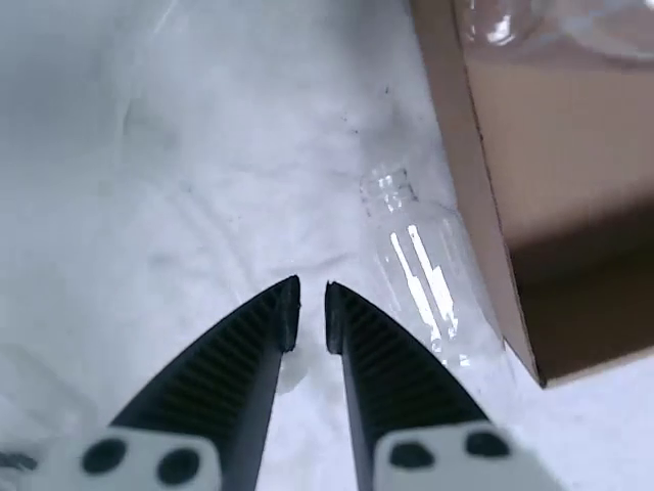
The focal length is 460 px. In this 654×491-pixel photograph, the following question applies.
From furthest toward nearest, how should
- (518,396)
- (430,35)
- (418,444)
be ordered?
(518,396) → (430,35) → (418,444)

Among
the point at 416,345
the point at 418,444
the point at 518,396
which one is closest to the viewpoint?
the point at 418,444

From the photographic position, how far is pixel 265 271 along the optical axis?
202 mm

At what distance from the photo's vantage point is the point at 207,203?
7.51 inches

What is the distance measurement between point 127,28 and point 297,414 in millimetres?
181

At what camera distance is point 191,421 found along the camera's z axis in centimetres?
8.6

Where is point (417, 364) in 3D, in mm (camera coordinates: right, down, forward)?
(18, 27, 103)

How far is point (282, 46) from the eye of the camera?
17.6 centimetres

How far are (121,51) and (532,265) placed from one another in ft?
0.632

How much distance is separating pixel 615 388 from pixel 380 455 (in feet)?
0.694

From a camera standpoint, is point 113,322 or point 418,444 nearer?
point 418,444

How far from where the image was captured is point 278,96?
18.3 cm

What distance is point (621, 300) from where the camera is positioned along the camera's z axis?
199 millimetres

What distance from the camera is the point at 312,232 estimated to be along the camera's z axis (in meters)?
0.198

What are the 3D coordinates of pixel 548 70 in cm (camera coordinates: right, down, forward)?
(8.4, -7.0, 18.3)

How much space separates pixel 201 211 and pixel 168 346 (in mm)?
67

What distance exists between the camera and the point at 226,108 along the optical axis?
7.16 inches

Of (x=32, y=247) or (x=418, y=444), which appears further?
(x=32, y=247)

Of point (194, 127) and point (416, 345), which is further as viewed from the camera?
point (194, 127)

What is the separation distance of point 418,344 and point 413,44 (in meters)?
0.123

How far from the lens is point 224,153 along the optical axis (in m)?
0.187

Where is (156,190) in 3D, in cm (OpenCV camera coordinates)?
(-7.2, -2.2, 18.7)

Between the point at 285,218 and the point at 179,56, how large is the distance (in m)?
0.073
